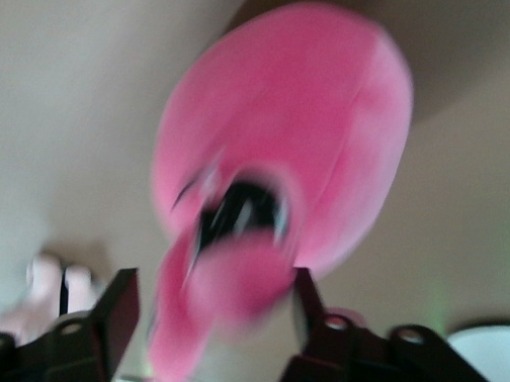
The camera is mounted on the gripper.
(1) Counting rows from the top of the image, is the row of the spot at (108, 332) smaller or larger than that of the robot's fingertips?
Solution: Larger
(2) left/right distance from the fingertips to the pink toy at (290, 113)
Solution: Right 3cm
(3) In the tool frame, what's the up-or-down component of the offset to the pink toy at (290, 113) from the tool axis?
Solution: Up 7cm
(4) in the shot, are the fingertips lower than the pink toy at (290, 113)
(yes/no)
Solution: Yes
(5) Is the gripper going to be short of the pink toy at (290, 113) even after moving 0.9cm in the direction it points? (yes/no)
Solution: Yes
